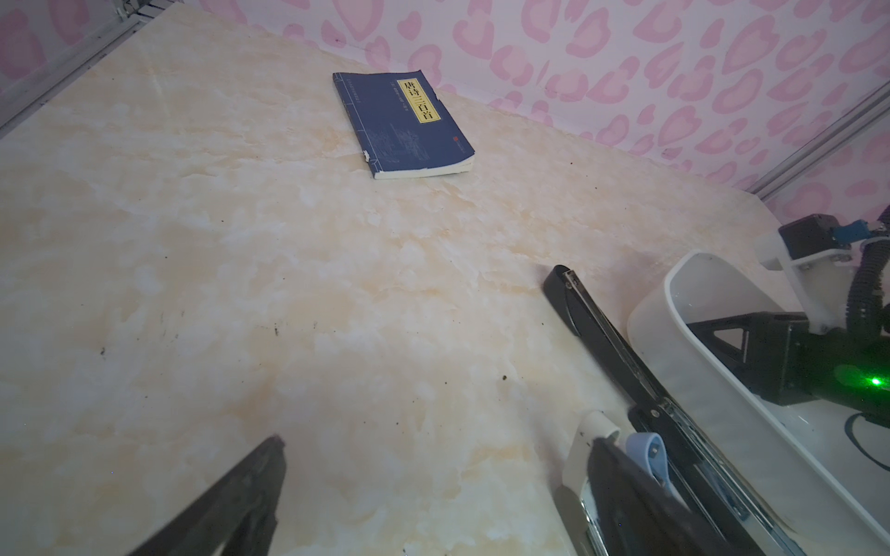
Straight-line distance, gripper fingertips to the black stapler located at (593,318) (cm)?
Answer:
24.9 cm.
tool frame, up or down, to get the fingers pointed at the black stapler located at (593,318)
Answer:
Down.
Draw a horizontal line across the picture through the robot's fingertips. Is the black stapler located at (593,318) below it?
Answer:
No.
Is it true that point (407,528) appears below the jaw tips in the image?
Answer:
Yes.
